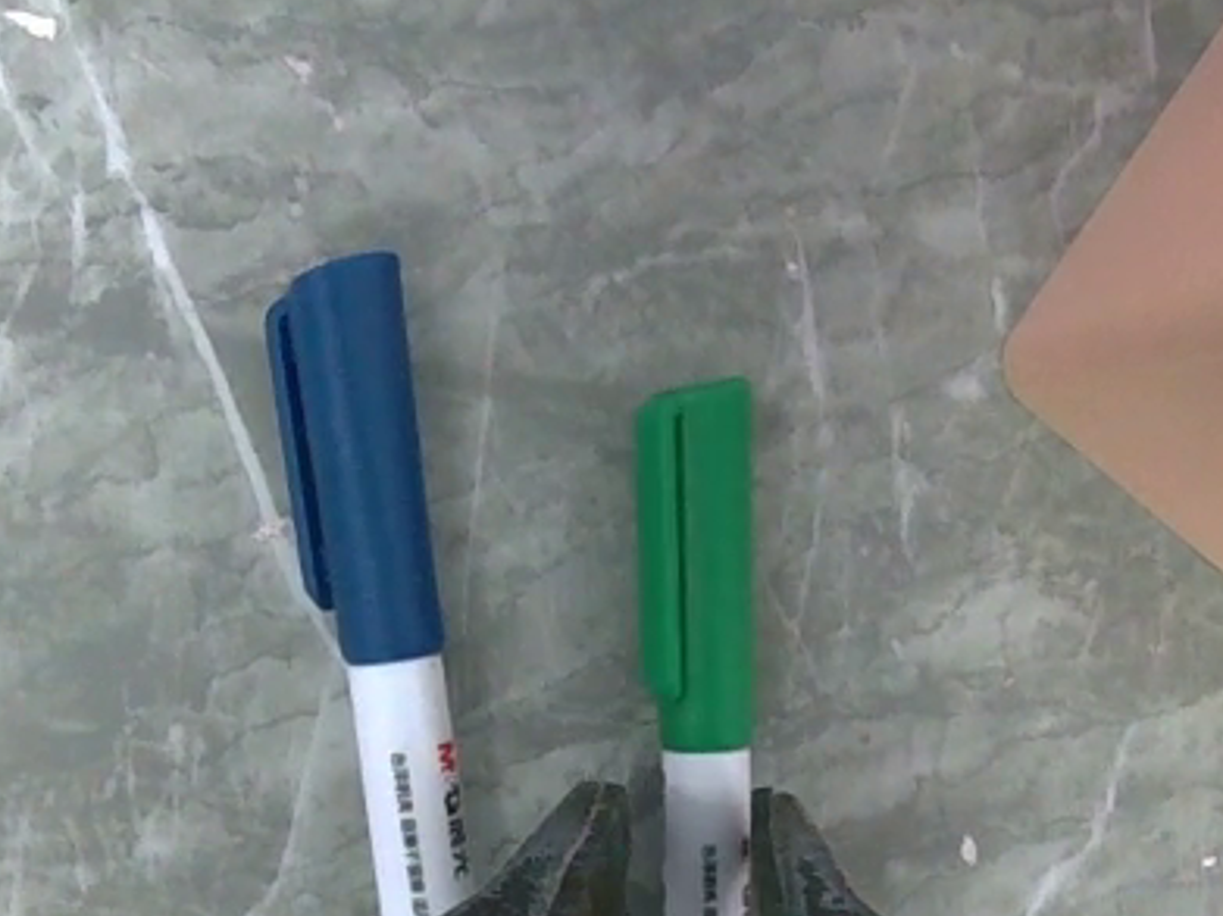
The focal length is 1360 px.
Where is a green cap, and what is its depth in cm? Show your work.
Location: (699, 583)
Endpoints: (692, 386), (700, 752)
Apparent size = √((700 - 692)² + (752 - 386)²) = 366 px
True size ≈ 4.0 cm
Depth = focal length × true size / apparent size = 1360 × 4.0 / 366 = 14.9 cm
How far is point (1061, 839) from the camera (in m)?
0.174
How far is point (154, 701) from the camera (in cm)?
14.5
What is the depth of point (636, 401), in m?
0.155
